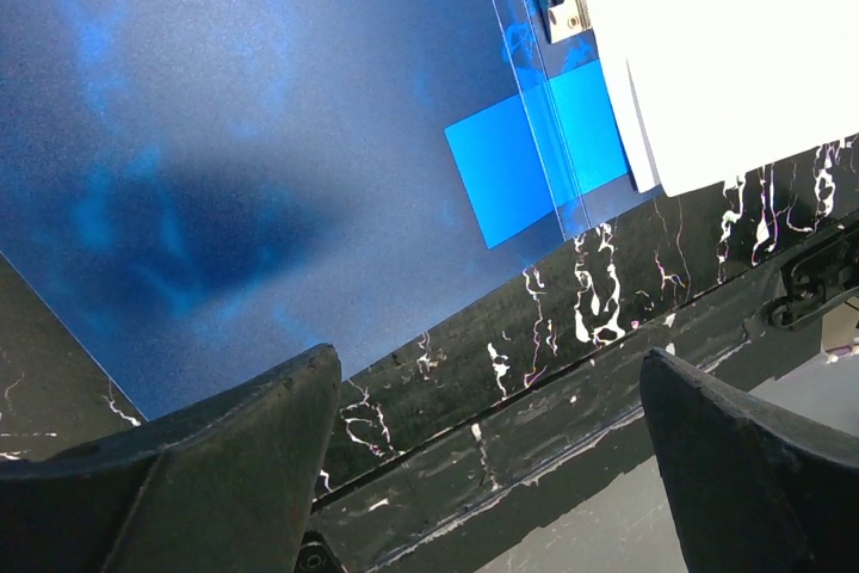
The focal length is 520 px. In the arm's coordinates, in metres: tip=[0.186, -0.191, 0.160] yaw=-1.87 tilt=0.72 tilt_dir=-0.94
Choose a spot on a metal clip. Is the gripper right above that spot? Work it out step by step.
Metal clip: pixel (563, 32)
Spot straight below the gripper: (365, 247)
Gap right in the picture ≈ 0.115 m
Gap up in the picture ≈ 0.110 m
Picture right, in the arm's axes = (cos(yaw), sin(yaw)) = (cos(-1.87), sin(-1.87)) = (-0.295, -0.956)
Picture up, in the arm's axes = (-sin(yaw), cos(yaw)) = (0.956, -0.295)
Move = gap right * picture right + gap up * picture up = 0.115 * (-0.295, -0.956) + 0.110 * (0.956, -0.295) = (0.071, -0.142) m
Goal = tip + move = (0.186, -0.191) + (0.071, -0.142) = (0.257, -0.333) m
Length of the move = sqrt(0.071^2 + (-0.142)^2) = 0.159 m
Lined up (within 0.02 m)? 0.159 >= 0.02, so no
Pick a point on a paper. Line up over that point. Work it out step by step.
Paper: pixel (711, 88)
Spot straight below the gripper: (365, 247)
Gap right in the picture ≈ 0.218 m
Gap up in the picture ≈ 0.084 m
Picture right, in the arm's axes = (cos(yaw), sin(yaw)) = (cos(-1.87), sin(-1.87)) = (-0.295, -0.956)
Picture up, in the arm's axes = (-sin(yaw), cos(yaw)) = (0.956, -0.295)
Move = gap right * picture right + gap up * picture up = 0.218 * (-0.295, -0.956) + 0.084 * (0.956, -0.295) = (0.016, -0.233) m
Goal = tip + move = (0.186, -0.191) + (0.016, -0.233) = (0.202, -0.424) m
Length of the move = sqrt(0.016^2 + (-0.233)^2) = 0.234 m
Lined up to begin with (within 0.02 m)? 0.234 >= 0.02, so no
